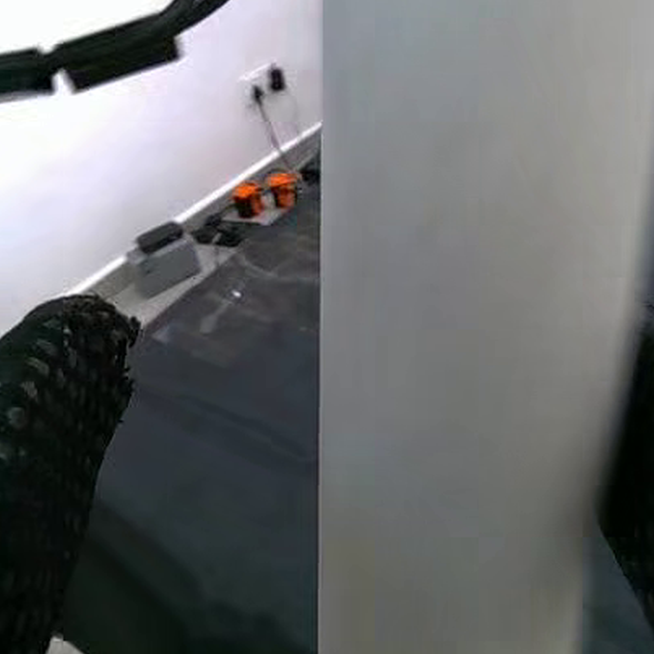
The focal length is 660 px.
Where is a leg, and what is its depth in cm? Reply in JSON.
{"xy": [482, 304], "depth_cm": 6.4}
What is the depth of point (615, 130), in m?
0.06
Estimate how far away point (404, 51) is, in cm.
6.1
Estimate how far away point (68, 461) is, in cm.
7.3
